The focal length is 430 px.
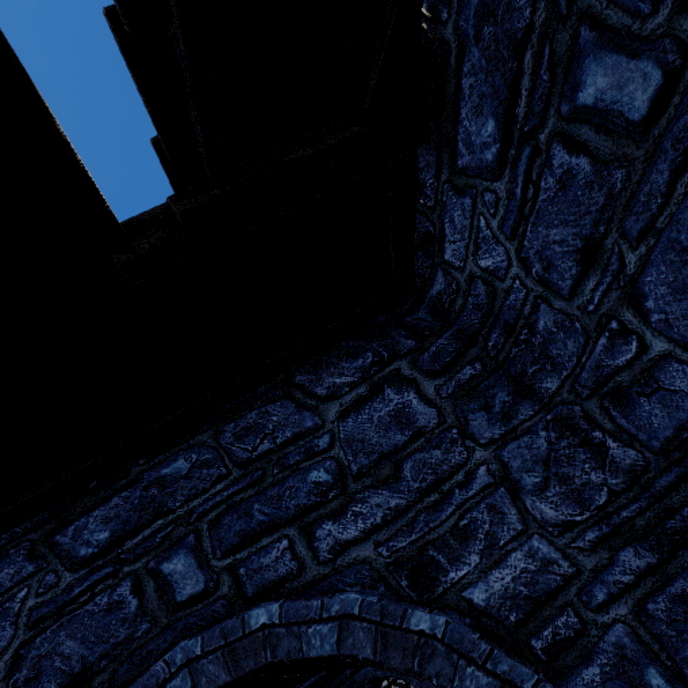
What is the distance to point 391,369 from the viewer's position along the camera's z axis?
358 centimetres

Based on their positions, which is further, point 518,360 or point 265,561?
point 518,360

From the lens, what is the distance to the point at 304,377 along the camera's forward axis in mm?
3626

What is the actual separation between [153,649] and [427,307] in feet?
10.4

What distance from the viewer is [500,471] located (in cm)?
295

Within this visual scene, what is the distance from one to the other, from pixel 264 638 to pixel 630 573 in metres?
2.17

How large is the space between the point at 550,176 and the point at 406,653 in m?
2.66

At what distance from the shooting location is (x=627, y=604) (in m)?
2.38

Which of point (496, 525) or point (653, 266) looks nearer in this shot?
point (653, 266)

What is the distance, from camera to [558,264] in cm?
256

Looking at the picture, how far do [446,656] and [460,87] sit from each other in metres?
3.15

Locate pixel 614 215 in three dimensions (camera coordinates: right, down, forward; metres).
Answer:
(1.29, -0.60, 2.14)

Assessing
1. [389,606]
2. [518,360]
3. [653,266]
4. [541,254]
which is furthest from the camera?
[518,360]

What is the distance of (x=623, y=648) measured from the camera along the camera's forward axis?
2261 mm

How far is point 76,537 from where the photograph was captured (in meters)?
2.95

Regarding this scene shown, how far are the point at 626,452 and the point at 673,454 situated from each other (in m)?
0.25

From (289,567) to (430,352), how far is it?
198 centimetres

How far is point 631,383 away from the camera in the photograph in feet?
8.25

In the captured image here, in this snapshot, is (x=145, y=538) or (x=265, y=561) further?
(x=145, y=538)

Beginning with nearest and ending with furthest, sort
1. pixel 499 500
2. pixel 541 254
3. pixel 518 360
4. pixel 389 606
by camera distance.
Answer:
pixel 389 606 → pixel 541 254 → pixel 499 500 → pixel 518 360

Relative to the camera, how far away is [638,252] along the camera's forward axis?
212cm

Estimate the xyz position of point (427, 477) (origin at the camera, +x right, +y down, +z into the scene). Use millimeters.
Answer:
(582, 944, 2969)

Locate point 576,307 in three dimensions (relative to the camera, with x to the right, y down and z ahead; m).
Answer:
(1.37, -0.20, 2.60)
